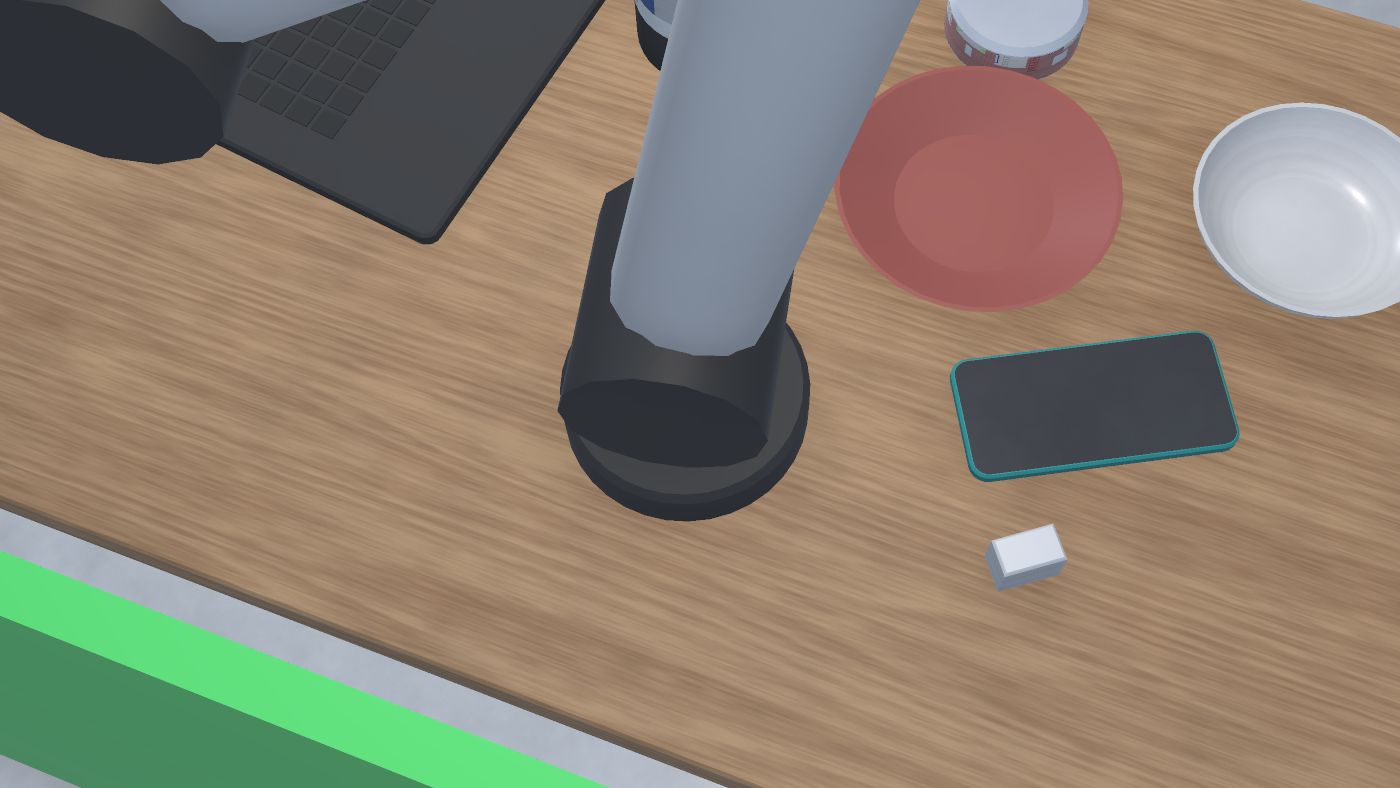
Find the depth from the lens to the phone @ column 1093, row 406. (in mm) The camera is separated from the phone @ column 1093, row 406 by 914mm.
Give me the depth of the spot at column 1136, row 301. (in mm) The spot at column 1136, row 301 lies at roughly 950mm from the camera.
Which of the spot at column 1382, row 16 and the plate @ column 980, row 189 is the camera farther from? Ranking the spot at column 1382, row 16 and the plate @ column 980, row 189 by depth, the farther comes out as the spot at column 1382, row 16.
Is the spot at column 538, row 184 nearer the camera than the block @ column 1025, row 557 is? No.
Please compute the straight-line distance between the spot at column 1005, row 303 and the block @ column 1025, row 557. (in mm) Between the spot at column 1005, row 303 and the block @ column 1025, row 557, the distance is 154mm.
